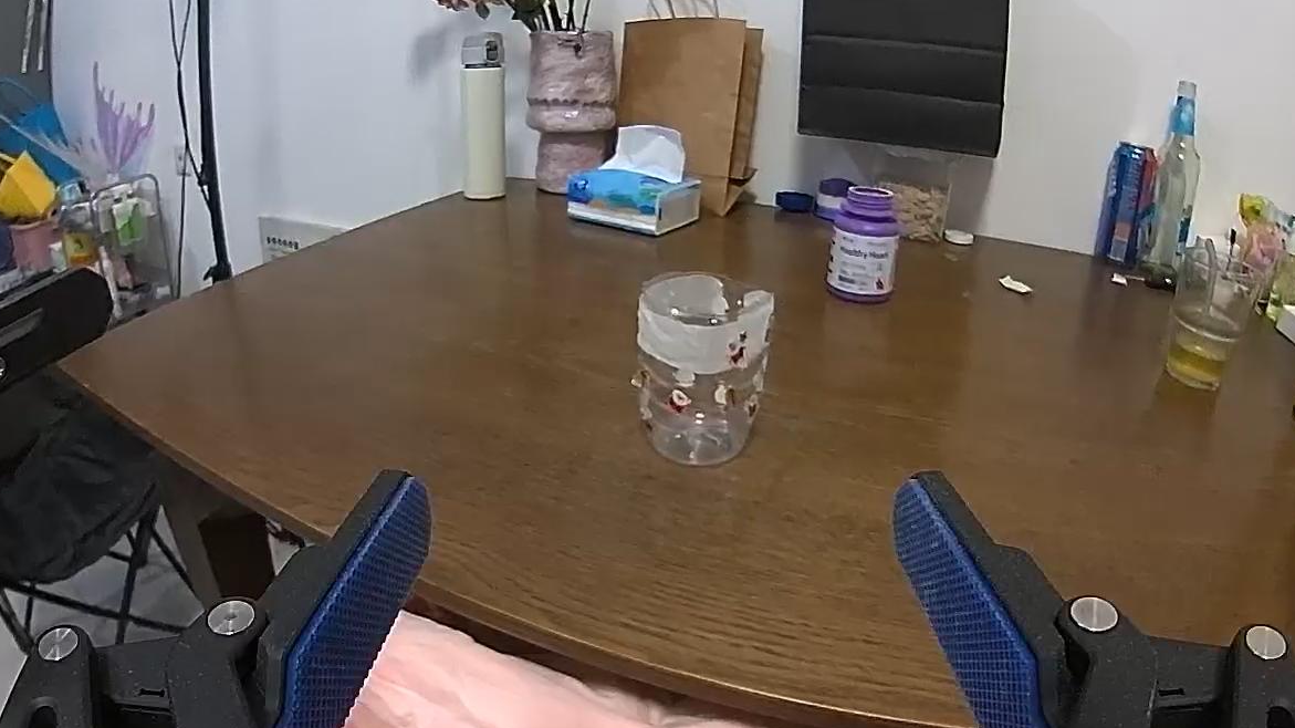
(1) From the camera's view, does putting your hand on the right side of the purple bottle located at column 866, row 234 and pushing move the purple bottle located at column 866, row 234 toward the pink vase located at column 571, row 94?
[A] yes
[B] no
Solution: [A] yes
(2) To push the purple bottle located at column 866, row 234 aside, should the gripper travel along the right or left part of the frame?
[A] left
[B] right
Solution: [B] right
